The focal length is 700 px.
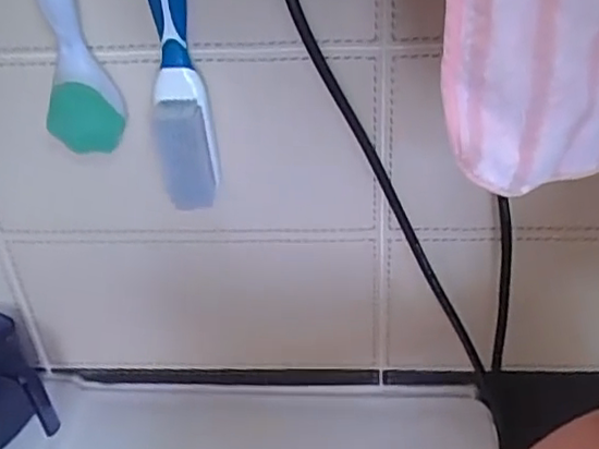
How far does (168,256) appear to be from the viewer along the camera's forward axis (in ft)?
1.85

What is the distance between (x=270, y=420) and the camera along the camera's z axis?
626mm

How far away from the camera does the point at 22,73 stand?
0.47 meters

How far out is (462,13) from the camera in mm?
243

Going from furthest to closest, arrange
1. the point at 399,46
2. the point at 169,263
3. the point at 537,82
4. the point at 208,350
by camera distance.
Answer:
1. the point at 208,350
2. the point at 169,263
3. the point at 399,46
4. the point at 537,82

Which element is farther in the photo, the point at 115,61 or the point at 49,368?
the point at 49,368

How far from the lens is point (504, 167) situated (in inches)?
11.46

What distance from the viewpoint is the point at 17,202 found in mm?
542

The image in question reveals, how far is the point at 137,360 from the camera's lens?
2.104 ft

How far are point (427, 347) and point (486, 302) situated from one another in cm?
7.2

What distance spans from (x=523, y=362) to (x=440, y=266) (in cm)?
13.5

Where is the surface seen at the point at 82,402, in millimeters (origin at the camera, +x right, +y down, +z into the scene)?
(-199, 163, 657)

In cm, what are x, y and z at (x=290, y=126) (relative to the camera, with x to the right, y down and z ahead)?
(-0.6, -6.9, 49.3)

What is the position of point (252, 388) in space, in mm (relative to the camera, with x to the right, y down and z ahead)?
(-43, 149, 647)

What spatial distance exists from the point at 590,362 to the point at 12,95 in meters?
0.51

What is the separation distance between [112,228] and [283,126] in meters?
0.16

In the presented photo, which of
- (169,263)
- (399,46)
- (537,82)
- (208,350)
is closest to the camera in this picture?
(537,82)

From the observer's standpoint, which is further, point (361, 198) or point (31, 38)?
point (361, 198)

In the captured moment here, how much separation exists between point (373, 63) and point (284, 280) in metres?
0.20

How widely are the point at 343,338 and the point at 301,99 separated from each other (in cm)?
23.1

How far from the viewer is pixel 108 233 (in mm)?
556

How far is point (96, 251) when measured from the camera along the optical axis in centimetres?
56.6
